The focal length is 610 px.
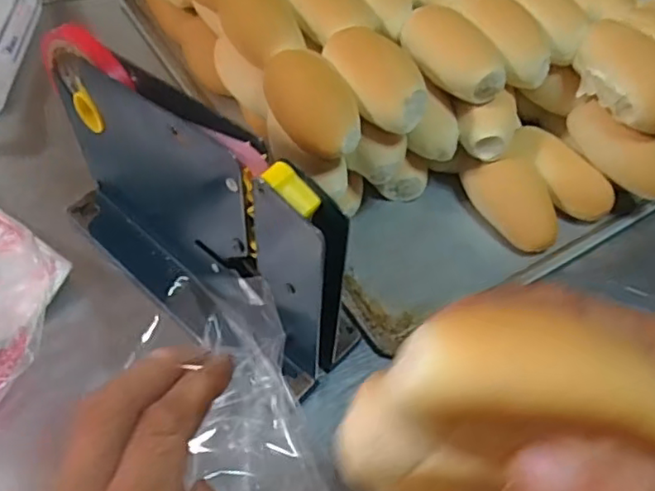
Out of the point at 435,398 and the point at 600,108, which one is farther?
the point at 600,108

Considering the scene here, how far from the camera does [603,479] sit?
0.158 metres

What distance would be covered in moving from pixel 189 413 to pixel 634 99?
1.137 ft

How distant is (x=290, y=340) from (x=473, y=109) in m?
0.207

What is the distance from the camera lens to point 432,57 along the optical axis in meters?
0.420

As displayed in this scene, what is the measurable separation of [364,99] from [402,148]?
0.051 meters

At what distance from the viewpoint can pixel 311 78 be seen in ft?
1.247

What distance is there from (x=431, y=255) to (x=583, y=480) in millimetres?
278

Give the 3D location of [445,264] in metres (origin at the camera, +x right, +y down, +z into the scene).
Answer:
(0.082, 0.013, 0.426)

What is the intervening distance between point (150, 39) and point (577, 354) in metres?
0.498

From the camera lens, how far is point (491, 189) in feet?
1.418

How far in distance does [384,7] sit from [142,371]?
33.5 cm

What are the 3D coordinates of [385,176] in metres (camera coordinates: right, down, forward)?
(0.039, -0.046, 0.410)

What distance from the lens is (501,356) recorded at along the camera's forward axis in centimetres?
15.9

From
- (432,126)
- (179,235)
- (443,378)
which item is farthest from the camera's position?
(432,126)

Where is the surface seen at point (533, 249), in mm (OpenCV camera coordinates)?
(142, 3, 421)

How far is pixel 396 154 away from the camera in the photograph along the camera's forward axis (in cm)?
40.5

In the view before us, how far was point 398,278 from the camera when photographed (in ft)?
1.365

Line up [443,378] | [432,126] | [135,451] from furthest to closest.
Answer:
[432,126] → [135,451] → [443,378]

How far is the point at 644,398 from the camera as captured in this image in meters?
0.157

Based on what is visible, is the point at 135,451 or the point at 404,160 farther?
the point at 404,160

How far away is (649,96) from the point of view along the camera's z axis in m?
0.397
